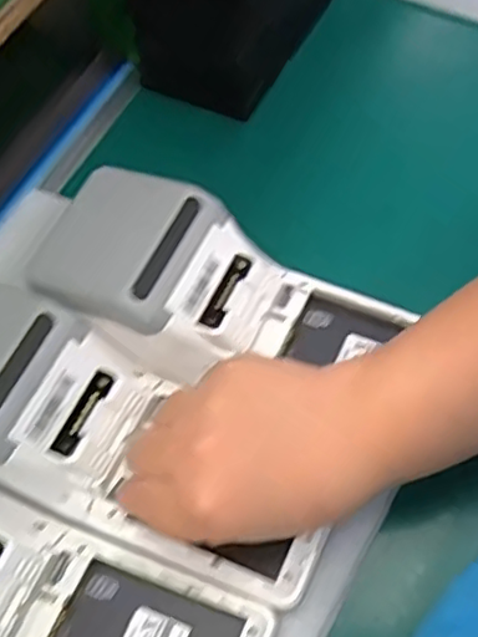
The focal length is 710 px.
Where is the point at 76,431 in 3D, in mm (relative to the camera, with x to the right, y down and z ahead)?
(-69, 50, 312)

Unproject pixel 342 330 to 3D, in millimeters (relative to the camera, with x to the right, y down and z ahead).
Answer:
(54, 7, 363)

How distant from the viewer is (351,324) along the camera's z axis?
0.363 m

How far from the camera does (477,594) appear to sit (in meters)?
0.236

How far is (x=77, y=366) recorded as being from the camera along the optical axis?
0.321 metres

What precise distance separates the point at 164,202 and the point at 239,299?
0.057m

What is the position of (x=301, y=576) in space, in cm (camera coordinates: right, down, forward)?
(2.7, 11.3, 29.7)

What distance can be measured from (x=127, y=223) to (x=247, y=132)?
0.188 meters

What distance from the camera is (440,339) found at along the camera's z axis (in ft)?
0.915

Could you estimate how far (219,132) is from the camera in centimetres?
50.2

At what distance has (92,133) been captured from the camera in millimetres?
460

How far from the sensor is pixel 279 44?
1.493 ft

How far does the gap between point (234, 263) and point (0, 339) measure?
110mm

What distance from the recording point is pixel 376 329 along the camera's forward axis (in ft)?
1.179

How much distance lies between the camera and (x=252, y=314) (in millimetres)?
341
